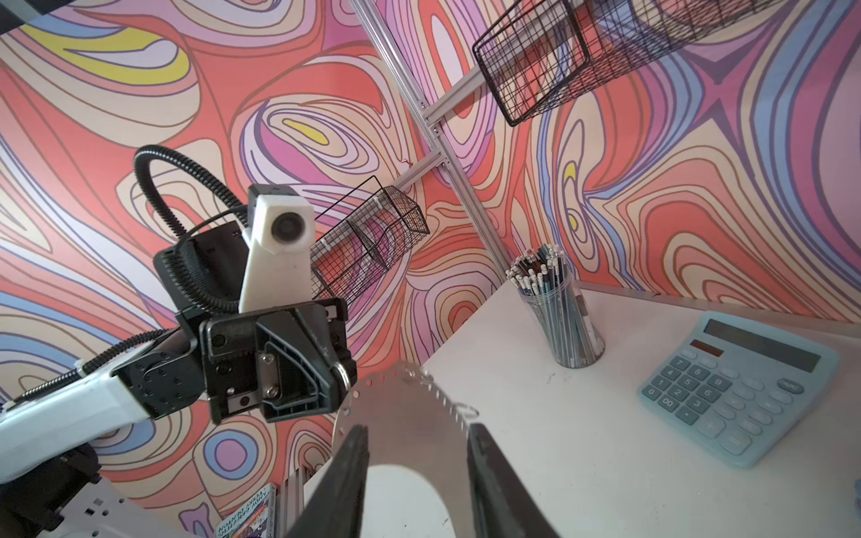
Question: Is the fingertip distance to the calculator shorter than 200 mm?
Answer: No.

